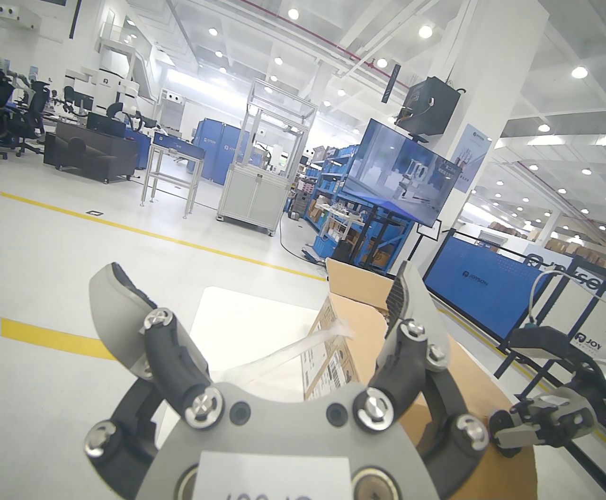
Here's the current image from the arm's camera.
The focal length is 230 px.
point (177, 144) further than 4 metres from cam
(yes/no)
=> no
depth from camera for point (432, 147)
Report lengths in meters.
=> 3.54
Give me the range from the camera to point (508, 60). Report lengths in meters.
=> 2.94
